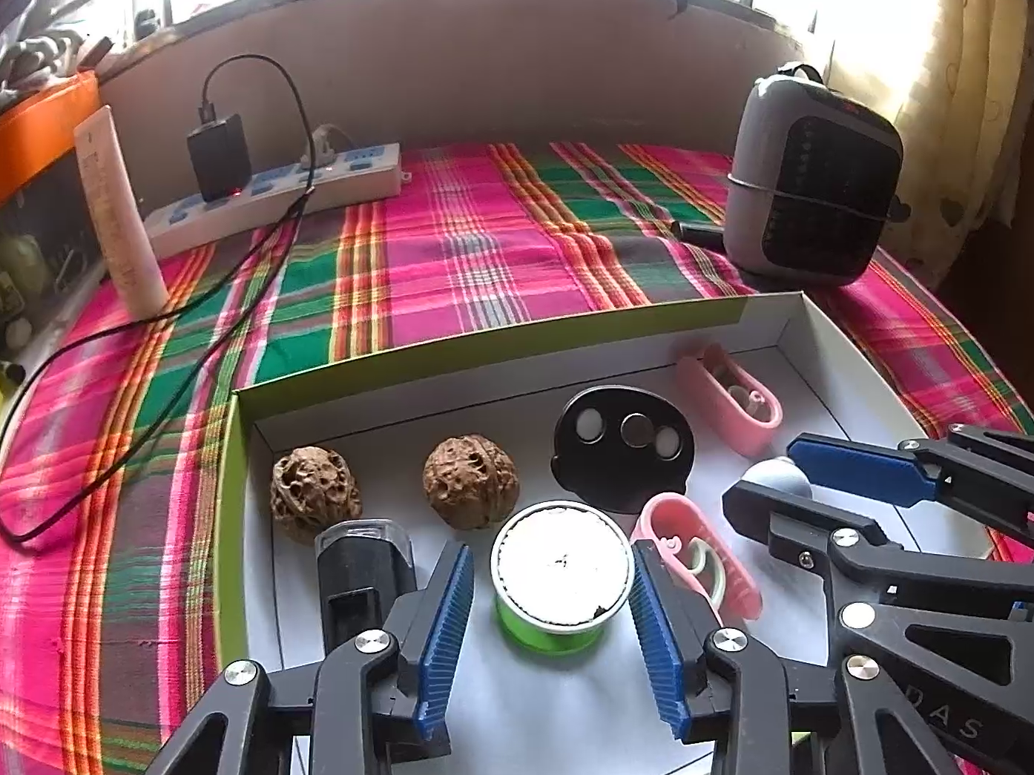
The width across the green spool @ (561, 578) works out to 3.3 cm.
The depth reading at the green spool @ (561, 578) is 10.2 cm.
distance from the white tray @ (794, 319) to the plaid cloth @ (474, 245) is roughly 18.0 cm
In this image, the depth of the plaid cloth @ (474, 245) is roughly 25.0 cm.
